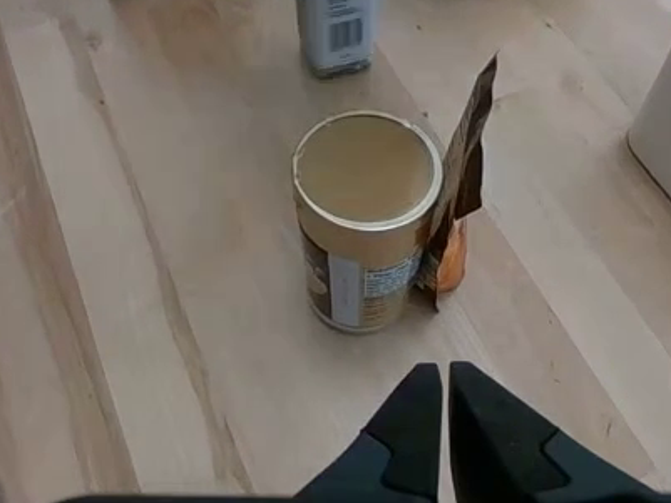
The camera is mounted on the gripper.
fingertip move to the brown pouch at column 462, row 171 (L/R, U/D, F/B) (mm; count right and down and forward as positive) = [18, -24, 119]
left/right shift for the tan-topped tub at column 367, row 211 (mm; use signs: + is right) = -19
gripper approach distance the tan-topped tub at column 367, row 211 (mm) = 106
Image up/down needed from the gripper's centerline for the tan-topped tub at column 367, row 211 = up
